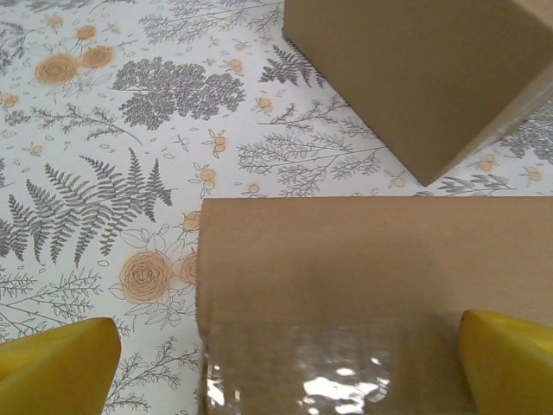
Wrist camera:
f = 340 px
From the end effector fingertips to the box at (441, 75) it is 21.0 centimeters.
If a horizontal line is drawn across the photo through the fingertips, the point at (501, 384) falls below it.
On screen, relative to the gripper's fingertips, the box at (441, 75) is higher.
